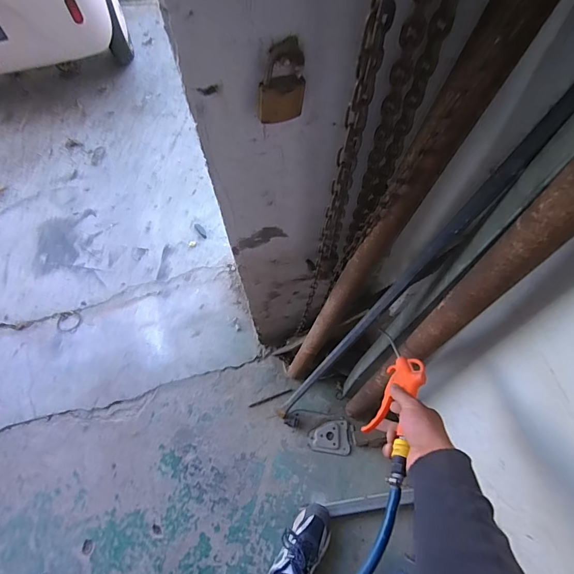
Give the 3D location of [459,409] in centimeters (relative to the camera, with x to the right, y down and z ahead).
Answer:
(36.4, 25.9, 78.0)

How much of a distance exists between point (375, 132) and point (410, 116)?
1.54 inches

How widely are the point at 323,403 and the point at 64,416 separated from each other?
819 mm

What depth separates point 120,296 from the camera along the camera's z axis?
4.425ft

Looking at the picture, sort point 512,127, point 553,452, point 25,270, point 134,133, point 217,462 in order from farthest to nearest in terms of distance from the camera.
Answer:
point 134,133
point 25,270
point 217,462
point 553,452
point 512,127

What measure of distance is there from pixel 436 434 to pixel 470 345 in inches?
11.02

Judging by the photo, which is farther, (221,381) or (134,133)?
(134,133)

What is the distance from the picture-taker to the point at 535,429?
0.57 metres

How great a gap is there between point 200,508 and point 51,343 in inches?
29.31

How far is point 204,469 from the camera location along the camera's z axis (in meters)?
1.11

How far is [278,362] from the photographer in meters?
1.21

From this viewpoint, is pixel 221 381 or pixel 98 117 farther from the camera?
pixel 98 117

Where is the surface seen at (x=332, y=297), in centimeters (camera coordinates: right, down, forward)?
(9.1, 2.0, 73.3)

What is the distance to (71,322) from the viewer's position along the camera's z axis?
1306mm

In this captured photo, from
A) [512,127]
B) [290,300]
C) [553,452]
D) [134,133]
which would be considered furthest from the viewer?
[134,133]

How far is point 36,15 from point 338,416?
6.229ft

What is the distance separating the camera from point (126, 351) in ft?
4.08

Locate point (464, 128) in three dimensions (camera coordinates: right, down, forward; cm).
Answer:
(18.0, -16.1, 37.5)

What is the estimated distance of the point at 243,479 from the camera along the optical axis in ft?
3.61

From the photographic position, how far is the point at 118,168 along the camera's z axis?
1.65m

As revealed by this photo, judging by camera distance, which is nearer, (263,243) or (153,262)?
(263,243)

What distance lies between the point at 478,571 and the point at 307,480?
33.96 inches

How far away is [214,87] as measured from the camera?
371 mm
